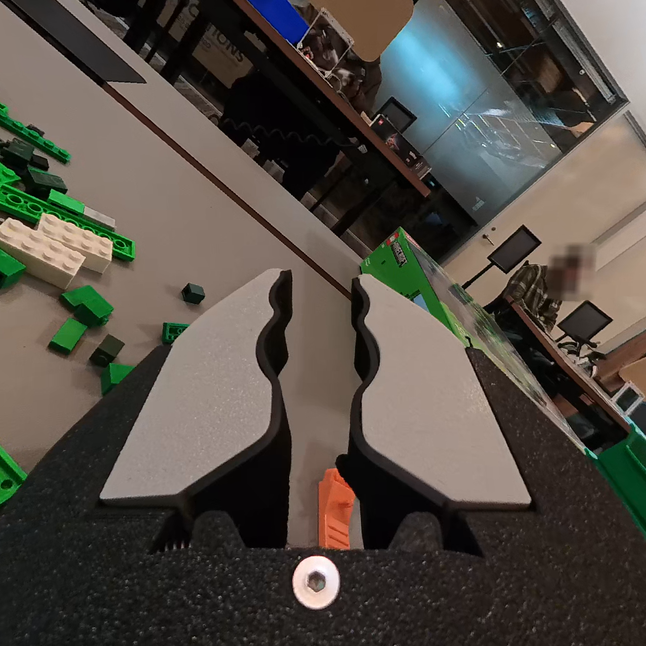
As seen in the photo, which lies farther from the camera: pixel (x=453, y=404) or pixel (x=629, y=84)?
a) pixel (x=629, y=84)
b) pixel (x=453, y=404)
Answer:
a)
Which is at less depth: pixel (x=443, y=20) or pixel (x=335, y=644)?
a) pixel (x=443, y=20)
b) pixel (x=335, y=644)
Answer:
b)
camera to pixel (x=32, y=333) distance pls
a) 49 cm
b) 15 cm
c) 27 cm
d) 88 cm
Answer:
b)
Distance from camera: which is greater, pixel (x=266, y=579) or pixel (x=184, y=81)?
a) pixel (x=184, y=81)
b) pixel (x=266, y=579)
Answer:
a)
